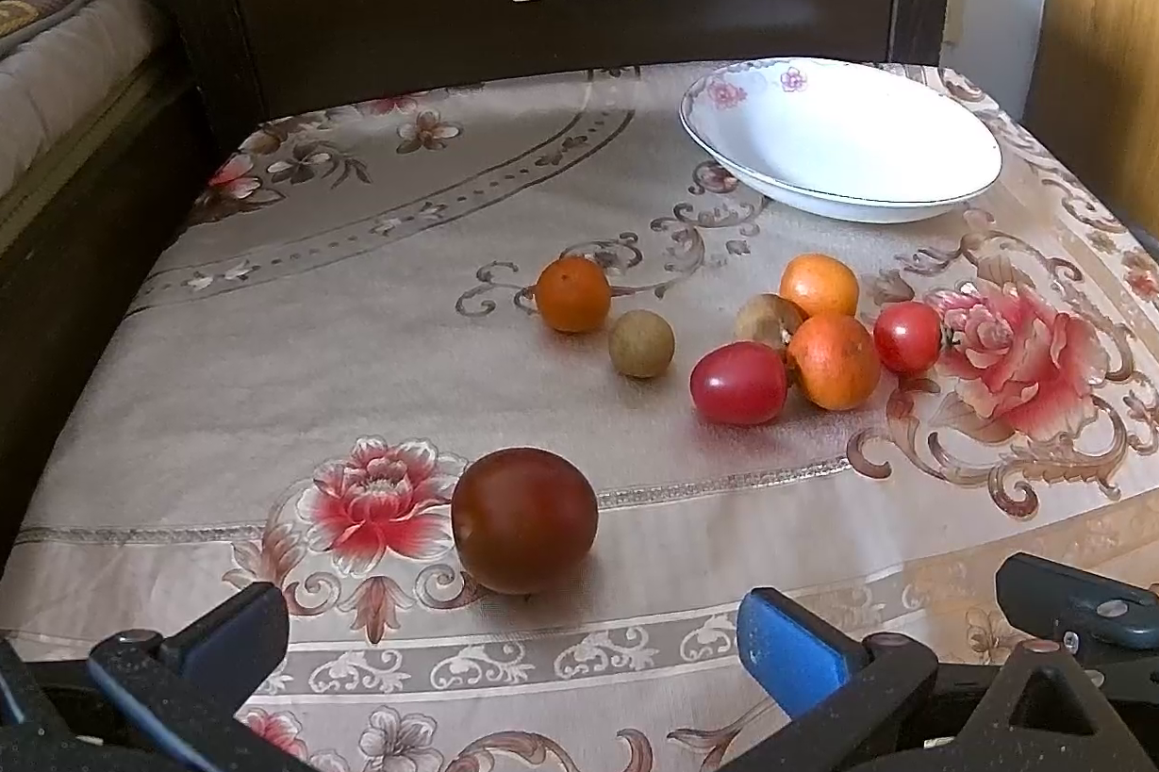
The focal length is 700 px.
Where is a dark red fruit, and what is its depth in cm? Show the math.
Pixel: (524, 519)
Edges: (451, 521), (598, 521)
Size in pixels = 598 - 451 = 147 px
Actual size ≈ 4.1 cm
Distance = focal length × actual size / size in pixels = 700 × 4.1 / 147 = 19.5 cm
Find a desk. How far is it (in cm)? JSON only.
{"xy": [322, 359], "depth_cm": 29.0}
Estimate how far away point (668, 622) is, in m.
0.20
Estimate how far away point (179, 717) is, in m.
0.07
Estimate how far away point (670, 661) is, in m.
0.19
